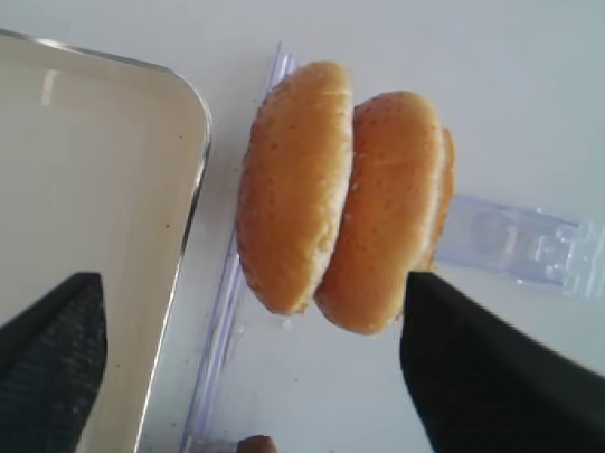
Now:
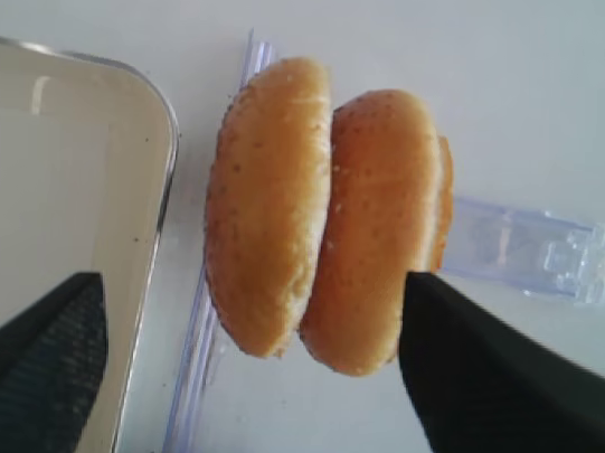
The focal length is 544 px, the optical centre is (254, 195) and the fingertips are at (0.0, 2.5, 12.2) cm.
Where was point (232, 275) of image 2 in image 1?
[266, 234]
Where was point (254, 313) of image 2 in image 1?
[283, 267]
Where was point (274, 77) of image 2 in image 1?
[305, 75]
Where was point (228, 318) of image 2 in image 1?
[259, 274]
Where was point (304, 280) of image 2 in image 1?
[329, 237]
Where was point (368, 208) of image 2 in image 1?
[381, 185]
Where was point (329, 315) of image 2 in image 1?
[345, 279]
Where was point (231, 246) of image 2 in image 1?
[267, 209]
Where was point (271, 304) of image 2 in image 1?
[299, 257]
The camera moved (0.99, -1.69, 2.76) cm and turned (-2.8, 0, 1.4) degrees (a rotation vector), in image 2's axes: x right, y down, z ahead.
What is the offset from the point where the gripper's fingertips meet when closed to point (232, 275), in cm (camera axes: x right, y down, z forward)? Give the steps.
In image 1: (266, 234)
Lens distortion: small
Corrected for the turn = (266, 234) rotated by (2.8, 0, -1.4) degrees = (267, 207)
Parallax in y = 207 - 275 = -68 px
Pixels from centre = 207 - 195 = 12 px
Depth = (focal length * move down - pixels from centre * move ahead) / parallax = (544 * (-1.69) - 12 * 2.76) / (-68) = (-919.36 - 33.12) / (-68) = -952.48 / (-68) = 14.0 cm
Right of the camera = (x - centre x) * depth / focal length = (232 - 254) * 14.0 / 544 = -0.6 cm
Down from the camera = (y - centre y) * depth / focal length = (275 - 195) * 14.0 / 544 = 2.1 cm
From the fingertips = (right, down, depth) - fingertips = (-0.6, 2.1, 14.0) - (0.0, 2.5, 12.2) = (-0.6, -0.4, 1.8) cm
Between the fingers? no
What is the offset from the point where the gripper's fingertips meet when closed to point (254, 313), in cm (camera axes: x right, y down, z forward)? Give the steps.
In image 1: (283, 267)
Lens distortion: small
Corrected for the turn = (283, 267) rotated by (2.8, 0, -1.4) degrees = (284, 239)
Parallax in y = 239 - 313 = -74 px
Pixels from centre = 239 - 195 = 44 px
Depth = (focal length * move down - pixels from centre * move ahead) / parallax = (544 * (-1.69) - 44 * 2.76) / (-74) = (-919.36 - 121.44) / (-74) = -1040.8 / (-74) = 14.1 cm
Right of the camera = (x - centre x) * depth / focal length = (254 - 254) * 14.1 / 544 = 0.0 cm
Down from the camera = (y - centre y) * depth / focal length = (313 - 195) * 14.1 / 544 = 3.1 cm
From the fingertips = (right, down, depth) - fingertips = (0.0, 3.1, 14.1) - (0.0, 2.5, 12.2) = (0.0, 0.6, 1.9) cm
Between the fingers? no
